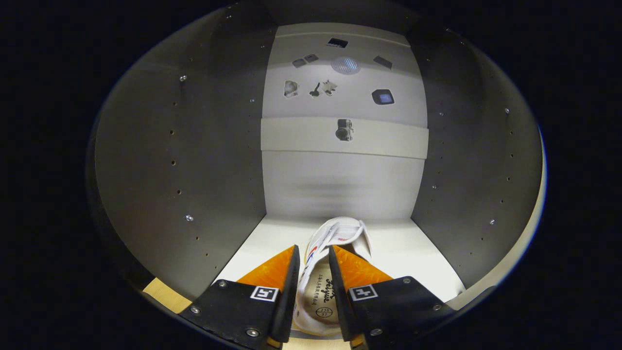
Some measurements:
Prompt: Which is the more faraway one, the horizontal back rail at <302, 136> or the white floor panel at <413, 253>?
Response: Checking the horizontal back rail at <302, 136> against the white floor panel at <413, 253>, the farther from the camera turns out to be the horizontal back rail.

Prompt: please estimate depth for the pale grey shoe cabinet at <339, 179>
Response: The z-distance from the camera to the pale grey shoe cabinet at <339, 179> is 307 mm.

Prompt: Distance of the spot at <405, 103> from the lens?
Response: The camera's distance to the spot at <405, 103> comes out to 251 mm.

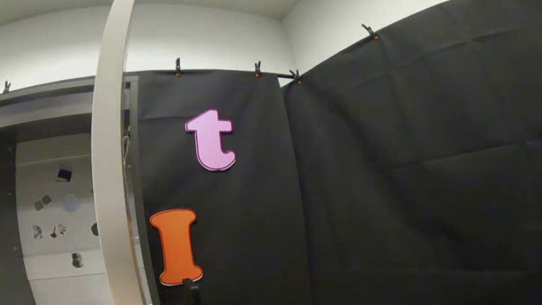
Prompt: Which is the more faraway one, the spot at <63, 95> or the spot at <271, 227>?
Response: Checking the spot at <63, 95> against the spot at <271, 227>, the farther from the camera turns out to be the spot at <271, 227>.

Prompt: please estimate depth for the spot at <389, 222>
Response: The z-distance from the camera to the spot at <389, 222> is 830 mm.

Prompt: Distance of the spot at <271, 302> from the lens?
Response: The camera's distance to the spot at <271, 302> comes out to 926 mm.

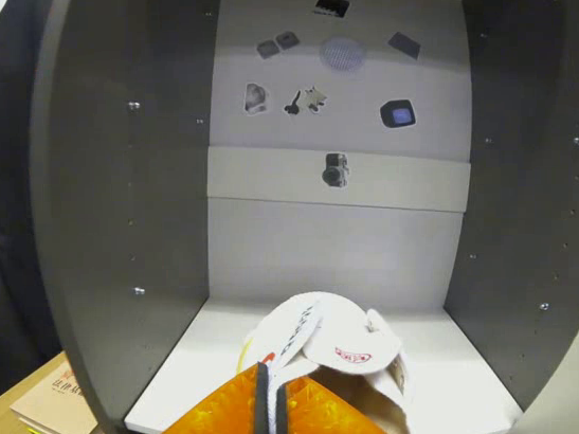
Prompt: Which is the more faraway one, the cabinet floor at <200, 359> or the shoe cabinet at <116, 145>?
Response: Checking the cabinet floor at <200, 359> against the shoe cabinet at <116, 145>, the farther from the camera turns out to be the cabinet floor.

Prompt: please estimate depth for the spot at <250, 325>
Response: The z-distance from the camera to the spot at <250, 325> is 391 mm.

Prompt: Distance of the spot at <246, 177> from the lens?
Response: The camera's distance to the spot at <246, 177> comes out to 431 mm.

